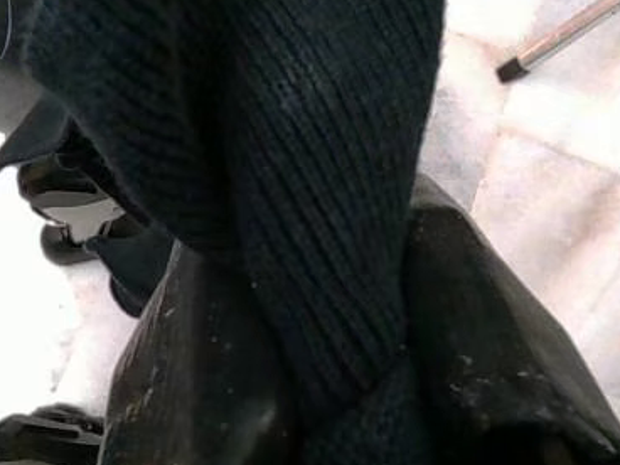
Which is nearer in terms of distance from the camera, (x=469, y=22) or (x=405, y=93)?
(x=405, y=93)

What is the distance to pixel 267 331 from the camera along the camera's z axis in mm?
60

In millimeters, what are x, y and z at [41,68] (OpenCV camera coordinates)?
(-24, -15, 58)

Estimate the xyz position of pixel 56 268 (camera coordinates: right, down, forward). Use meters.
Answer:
(-0.315, 0.045, 0.818)

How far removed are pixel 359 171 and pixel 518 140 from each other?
0.911 metres

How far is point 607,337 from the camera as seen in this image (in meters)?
0.859

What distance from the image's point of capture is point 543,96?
3.081ft

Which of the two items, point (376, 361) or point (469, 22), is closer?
point (376, 361)

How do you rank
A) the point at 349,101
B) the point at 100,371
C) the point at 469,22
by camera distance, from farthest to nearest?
the point at 469,22, the point at 100,371, the point at 349,101

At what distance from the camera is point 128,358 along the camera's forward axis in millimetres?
68

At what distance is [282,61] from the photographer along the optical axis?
0.055 metres

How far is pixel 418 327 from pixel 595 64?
0.999 meters

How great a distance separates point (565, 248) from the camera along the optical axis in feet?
2.905

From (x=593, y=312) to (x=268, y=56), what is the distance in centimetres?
89.1

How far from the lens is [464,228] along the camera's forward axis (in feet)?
0.240

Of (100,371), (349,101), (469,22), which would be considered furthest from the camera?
(469,22)

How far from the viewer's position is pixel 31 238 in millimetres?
832

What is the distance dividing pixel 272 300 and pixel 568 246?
35.05 inches

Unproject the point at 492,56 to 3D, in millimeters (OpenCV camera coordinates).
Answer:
(247, -240, 950)

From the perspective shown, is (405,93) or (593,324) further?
(593,324)

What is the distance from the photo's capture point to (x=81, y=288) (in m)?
0.809

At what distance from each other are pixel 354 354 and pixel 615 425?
0.025 meters
